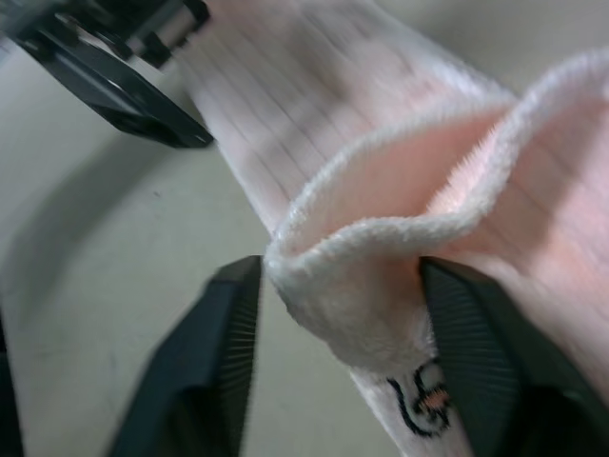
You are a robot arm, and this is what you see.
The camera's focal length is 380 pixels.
- how far away is the surface at <69, 54> from the camera in this shot
- 137 mm.
- camera distance: the surface at <261, 99> less than the surface at <41, 36>? (Y/N)
- N.
- Roughly how much farther back than the surface at <305, 283> is the surface at <97, 71>?
- 55 mm.
- Along the viewing direction, how far away is the surface at <497, 336>?
- 65 mm.
